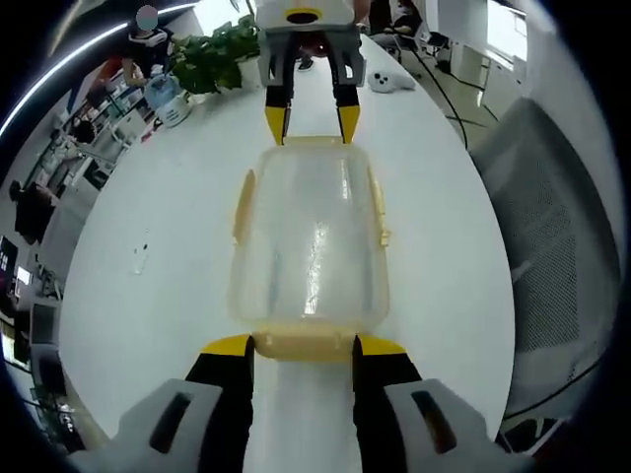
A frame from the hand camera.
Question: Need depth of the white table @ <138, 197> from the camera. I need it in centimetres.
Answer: It's 38.8 centimetres away.

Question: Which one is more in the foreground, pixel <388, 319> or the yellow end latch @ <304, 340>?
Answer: The yellow end latch @ <304, 340> is nearer.

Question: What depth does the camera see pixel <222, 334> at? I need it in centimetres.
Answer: Its depth is about 21.4 centimetres.

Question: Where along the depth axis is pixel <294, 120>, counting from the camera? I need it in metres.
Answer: Around 0.383 metres.

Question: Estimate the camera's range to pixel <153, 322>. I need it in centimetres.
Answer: 23.3 centimetres.

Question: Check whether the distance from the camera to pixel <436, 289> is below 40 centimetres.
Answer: yes

